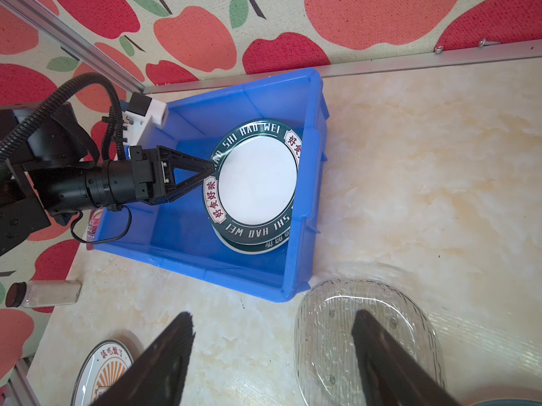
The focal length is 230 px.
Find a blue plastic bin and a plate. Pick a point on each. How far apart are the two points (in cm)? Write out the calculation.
Blue plastic bin: pixel (170, 239), depth ≈ 43.1 cm
Plate: pixel (249, 189), depth ≈ 35.4 cm
Difference in the image plane ≈ 18.0 cm
Depth difference = 43.1 − 35.4 = 7.7 cm
Straight-line distance = √(difference in the image plane² + depth difference²) = √(18.0² + 7.7²) = 19.6 cm
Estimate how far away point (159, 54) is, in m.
0.529
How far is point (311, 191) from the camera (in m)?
0.227
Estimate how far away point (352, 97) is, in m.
0.341
